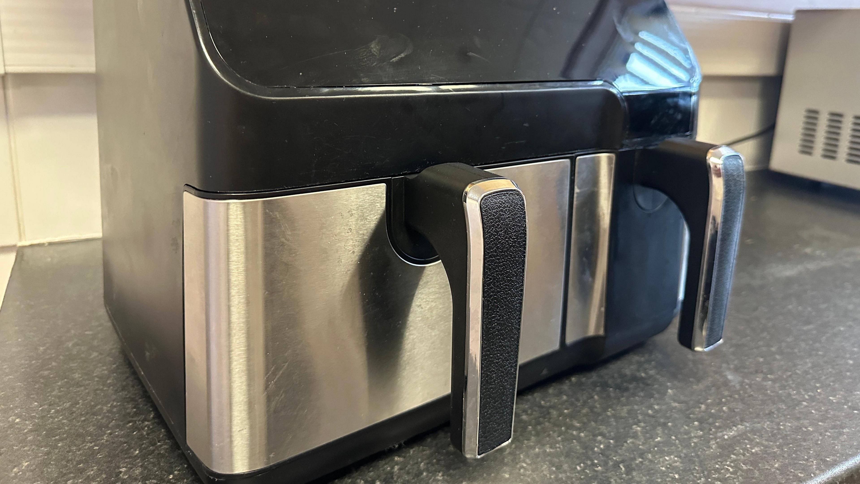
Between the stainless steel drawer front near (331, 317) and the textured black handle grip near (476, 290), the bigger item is the stainless steel drawer front.
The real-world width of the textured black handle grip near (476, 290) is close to 3.0 cm.
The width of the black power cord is 0.6 cm.
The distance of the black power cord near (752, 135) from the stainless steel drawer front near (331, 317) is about 79.4 cm.
